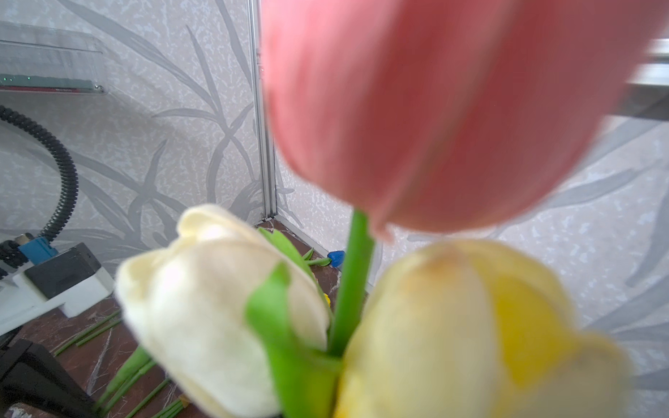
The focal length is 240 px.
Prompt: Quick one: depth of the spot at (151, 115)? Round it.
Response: 50 cm.

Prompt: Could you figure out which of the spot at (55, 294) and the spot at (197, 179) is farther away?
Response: The spot at (197, 179).

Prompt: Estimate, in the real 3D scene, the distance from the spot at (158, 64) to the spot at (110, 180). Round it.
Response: 24 cm.

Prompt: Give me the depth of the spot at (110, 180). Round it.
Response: 49 cm.

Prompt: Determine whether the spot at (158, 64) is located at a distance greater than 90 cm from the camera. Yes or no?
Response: No.

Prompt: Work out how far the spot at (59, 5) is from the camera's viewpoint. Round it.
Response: 38 cm.

